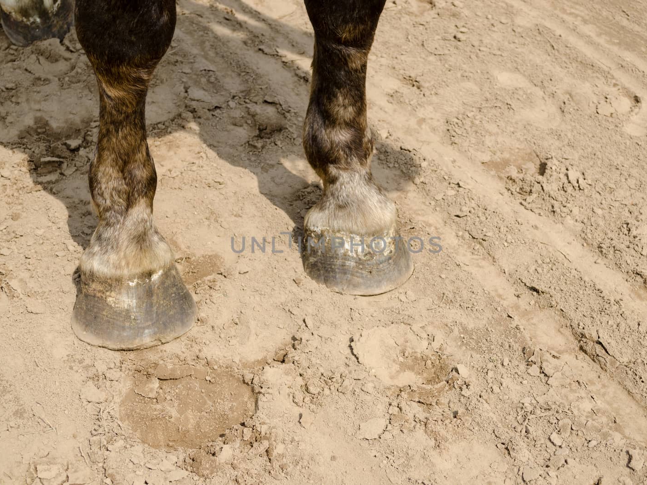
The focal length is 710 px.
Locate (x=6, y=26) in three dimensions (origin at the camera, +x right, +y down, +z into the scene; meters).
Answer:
(-1.81, -1.23, 4.10)

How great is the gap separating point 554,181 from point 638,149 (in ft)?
1.91

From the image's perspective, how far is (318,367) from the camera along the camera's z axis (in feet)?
8.64

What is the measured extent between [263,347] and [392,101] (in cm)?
186

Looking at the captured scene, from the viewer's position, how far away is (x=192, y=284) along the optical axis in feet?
9.67

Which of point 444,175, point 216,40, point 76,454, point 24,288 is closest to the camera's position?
point 76,454

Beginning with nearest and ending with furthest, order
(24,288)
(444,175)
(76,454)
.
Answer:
1. (76,454)
2. (24,288)
3. (444,175)

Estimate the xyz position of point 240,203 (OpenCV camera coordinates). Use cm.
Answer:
(-38, -18, 331)

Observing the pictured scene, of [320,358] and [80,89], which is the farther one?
[80,89]

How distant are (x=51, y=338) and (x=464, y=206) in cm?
190

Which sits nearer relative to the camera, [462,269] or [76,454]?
[76,454]

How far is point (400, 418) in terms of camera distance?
2482mm

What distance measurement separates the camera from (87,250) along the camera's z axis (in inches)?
108

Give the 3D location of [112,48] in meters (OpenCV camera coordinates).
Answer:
(-0.71, -0.66, 2.42)

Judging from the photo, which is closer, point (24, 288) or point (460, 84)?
point (24, 288)

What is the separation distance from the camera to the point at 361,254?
114 inches

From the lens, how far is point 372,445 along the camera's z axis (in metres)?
2.40

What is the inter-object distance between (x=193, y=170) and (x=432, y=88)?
1.50m

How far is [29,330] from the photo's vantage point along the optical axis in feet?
8.86

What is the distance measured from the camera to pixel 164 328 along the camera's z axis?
2693 mm

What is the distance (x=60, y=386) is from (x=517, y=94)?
9.49ft

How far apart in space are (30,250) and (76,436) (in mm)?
967

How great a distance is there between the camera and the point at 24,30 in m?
4.06
